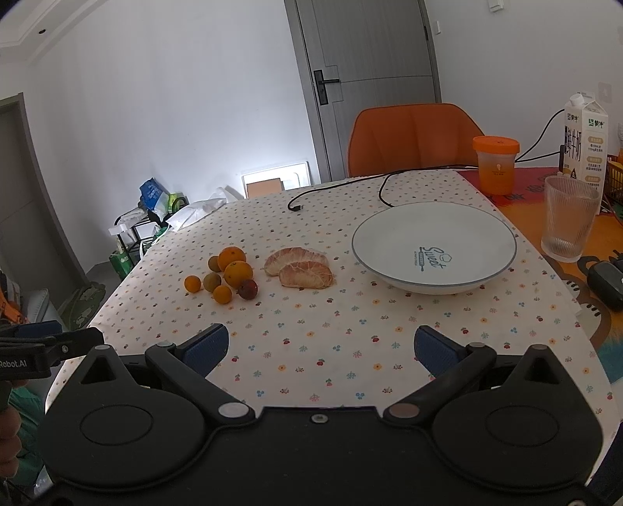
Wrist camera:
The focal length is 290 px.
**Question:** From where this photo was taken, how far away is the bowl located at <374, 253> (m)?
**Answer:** 0.368 meters

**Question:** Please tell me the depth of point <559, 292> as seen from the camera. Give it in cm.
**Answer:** 24.8 centimeters

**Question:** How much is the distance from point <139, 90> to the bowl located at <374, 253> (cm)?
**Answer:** 218.9 centimeters

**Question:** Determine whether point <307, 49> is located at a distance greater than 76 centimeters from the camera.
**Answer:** Yep

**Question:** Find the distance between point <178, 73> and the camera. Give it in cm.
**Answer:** 152.7 centimeters

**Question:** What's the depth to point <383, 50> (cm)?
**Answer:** 147.6 centimeters

